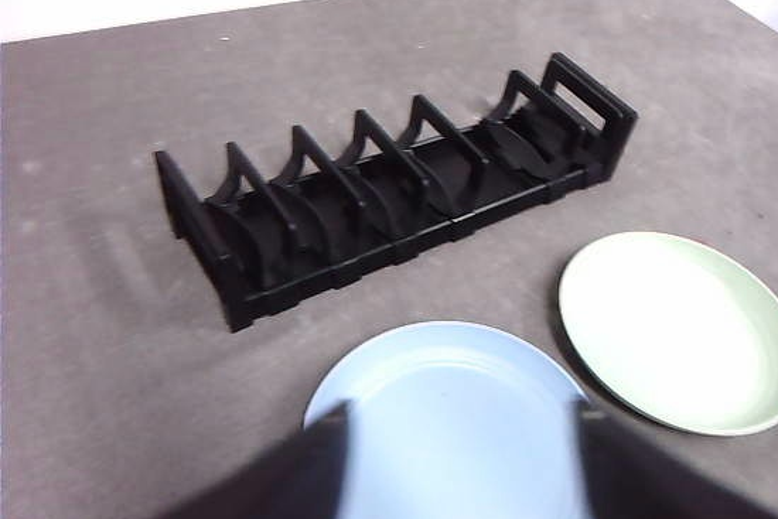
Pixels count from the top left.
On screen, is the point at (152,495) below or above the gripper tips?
below
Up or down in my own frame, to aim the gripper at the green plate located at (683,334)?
down
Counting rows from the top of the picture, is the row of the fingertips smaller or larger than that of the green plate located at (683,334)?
larger
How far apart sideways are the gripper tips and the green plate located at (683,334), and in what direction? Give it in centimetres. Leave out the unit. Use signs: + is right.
18.2
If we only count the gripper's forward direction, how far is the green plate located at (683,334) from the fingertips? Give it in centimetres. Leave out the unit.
37.0
